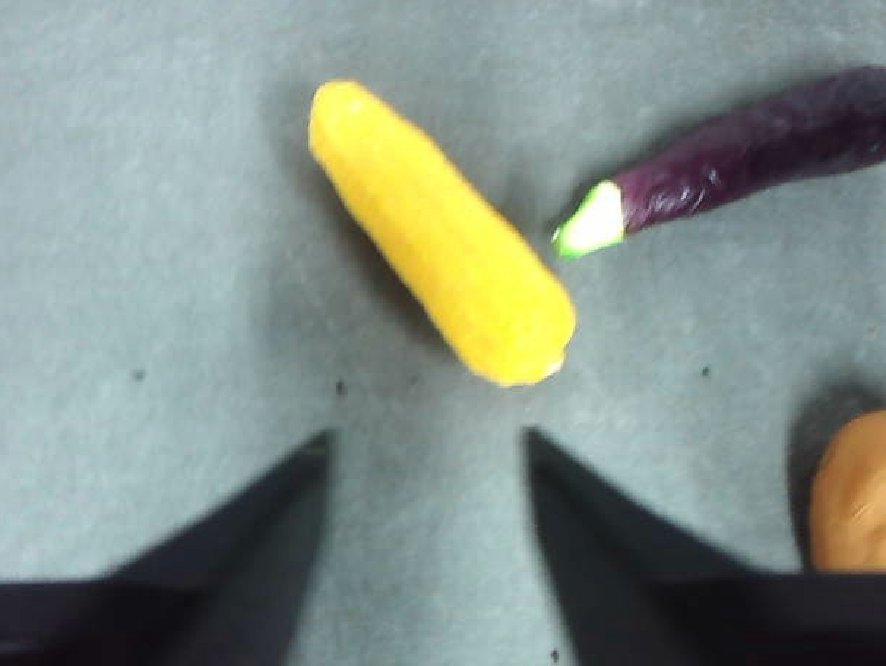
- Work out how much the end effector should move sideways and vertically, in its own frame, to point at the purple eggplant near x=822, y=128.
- right: 15.4 centimeters, up: 4.9 centimeters
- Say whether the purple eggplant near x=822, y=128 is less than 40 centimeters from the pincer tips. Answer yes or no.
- yes
